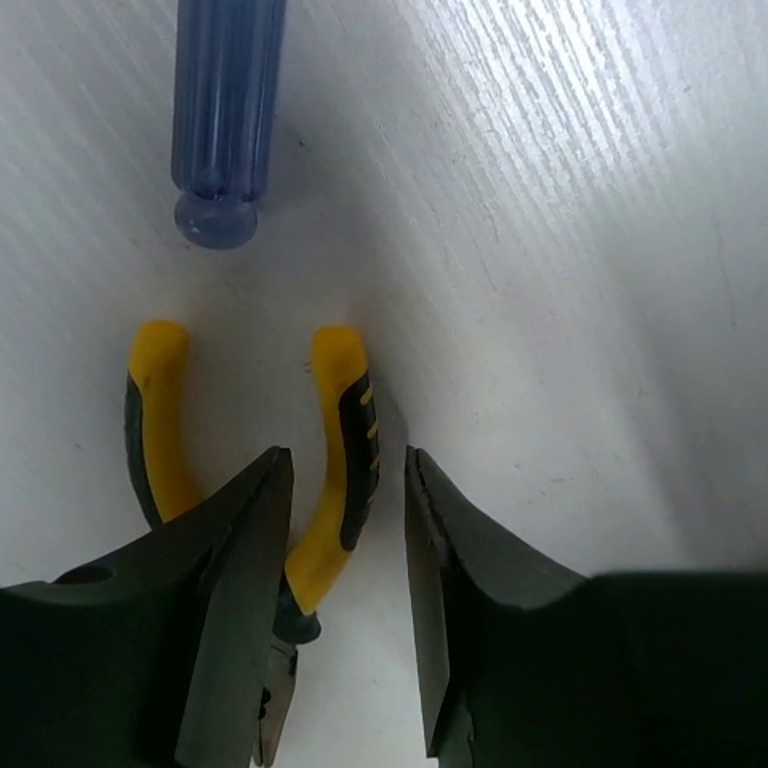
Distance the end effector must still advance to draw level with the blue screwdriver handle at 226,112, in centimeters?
2.7 centimeters
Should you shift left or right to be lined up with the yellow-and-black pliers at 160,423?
Left
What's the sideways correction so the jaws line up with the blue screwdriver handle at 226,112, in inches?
Left by 0.8 inches
